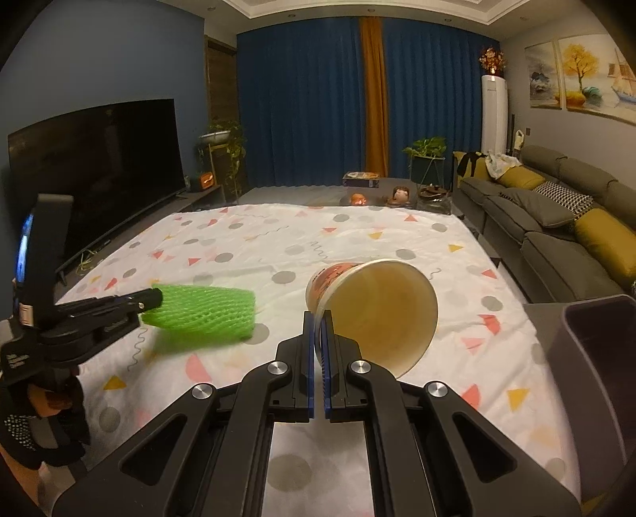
(1) i need the depth for pixel <489, 102>
Solution: The depth is 1.95 meters.
(2) Is a paper cup visible?
Solution: Yes
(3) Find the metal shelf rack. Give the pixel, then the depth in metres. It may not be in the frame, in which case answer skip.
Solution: skip
